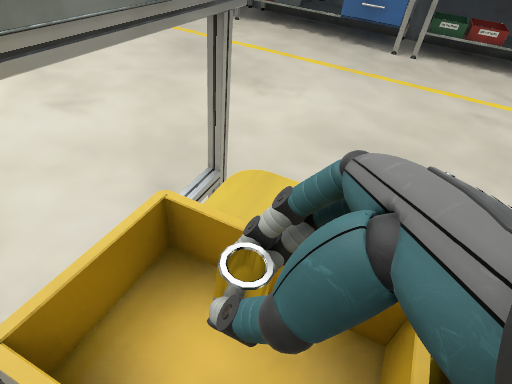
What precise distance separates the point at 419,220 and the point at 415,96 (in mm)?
2623

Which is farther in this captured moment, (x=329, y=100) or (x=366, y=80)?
(x=366, y=80)

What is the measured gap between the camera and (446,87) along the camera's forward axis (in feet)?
8.33

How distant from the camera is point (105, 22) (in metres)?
0.45

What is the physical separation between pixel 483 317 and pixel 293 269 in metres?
0.04

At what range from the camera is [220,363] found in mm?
208

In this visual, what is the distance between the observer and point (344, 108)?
207.1 cm

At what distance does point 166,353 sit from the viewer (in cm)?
20.9

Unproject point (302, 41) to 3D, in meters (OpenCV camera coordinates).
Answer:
(0.455, -1.472, 3.165)

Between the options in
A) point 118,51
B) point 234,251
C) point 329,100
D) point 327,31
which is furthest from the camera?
point 327,31

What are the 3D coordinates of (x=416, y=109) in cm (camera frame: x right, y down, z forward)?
(107.2, -55.1, 216.2)

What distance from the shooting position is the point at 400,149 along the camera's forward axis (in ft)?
5.70

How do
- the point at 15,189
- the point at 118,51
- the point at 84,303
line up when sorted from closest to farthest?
1. the point at 84,303
2. the point at 15,189
3. the point at 118,51

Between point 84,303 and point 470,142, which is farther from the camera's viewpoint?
point 470,142

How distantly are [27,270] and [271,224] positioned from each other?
3.640 ft

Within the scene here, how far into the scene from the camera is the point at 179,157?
1.50m

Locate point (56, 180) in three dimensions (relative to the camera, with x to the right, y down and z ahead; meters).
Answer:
(-0.802, -0.046, 1.301)

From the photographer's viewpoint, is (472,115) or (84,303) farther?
(472,115)

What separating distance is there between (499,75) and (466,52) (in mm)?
664

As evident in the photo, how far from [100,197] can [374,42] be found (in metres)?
3.23

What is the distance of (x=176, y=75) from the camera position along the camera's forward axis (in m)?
2.23

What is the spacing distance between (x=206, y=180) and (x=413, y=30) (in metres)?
3.64

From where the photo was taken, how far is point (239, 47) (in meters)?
2.84
